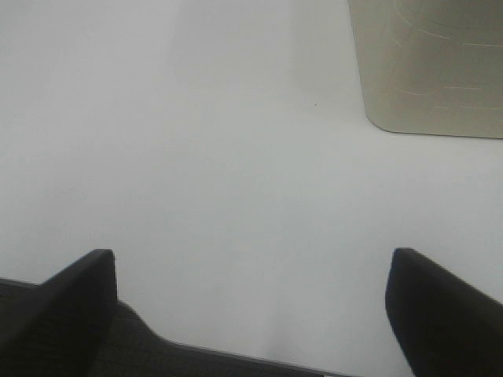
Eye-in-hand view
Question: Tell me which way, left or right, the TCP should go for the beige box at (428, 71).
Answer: right

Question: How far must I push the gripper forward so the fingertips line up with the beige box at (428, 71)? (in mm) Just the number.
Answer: 255

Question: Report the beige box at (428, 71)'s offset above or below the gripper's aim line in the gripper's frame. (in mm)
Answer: 33 up

